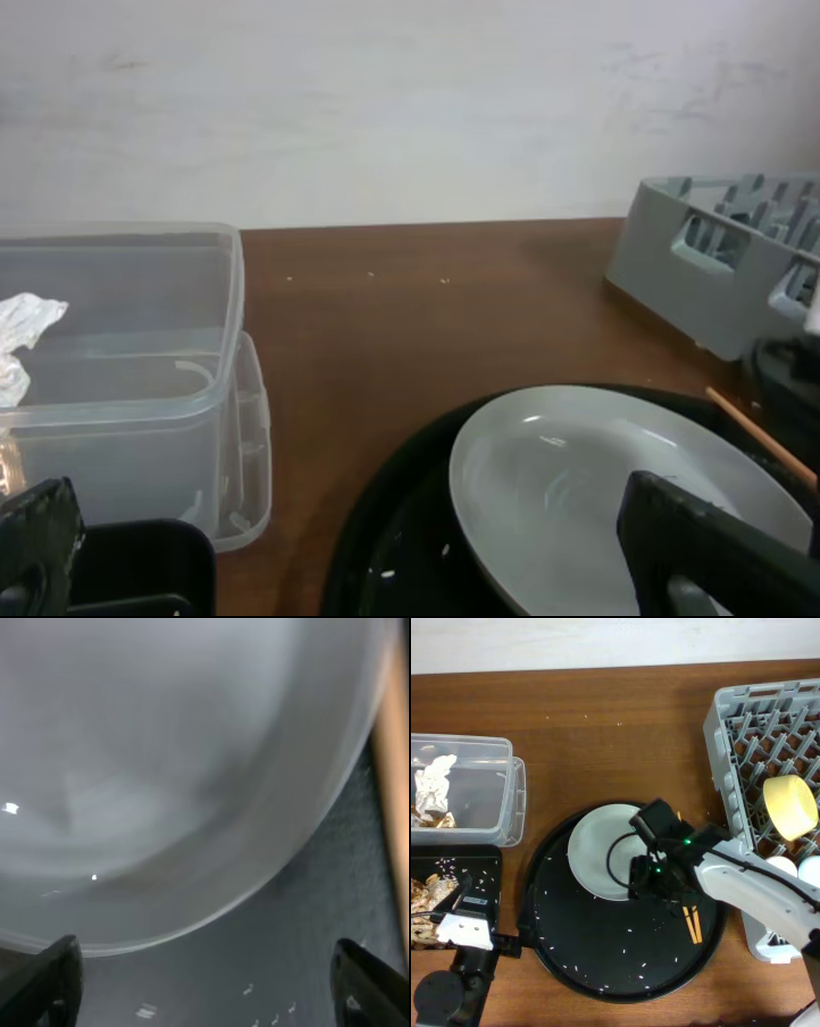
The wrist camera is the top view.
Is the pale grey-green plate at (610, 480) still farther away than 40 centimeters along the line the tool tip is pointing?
no
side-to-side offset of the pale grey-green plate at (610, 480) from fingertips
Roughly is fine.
right 0.15 meters
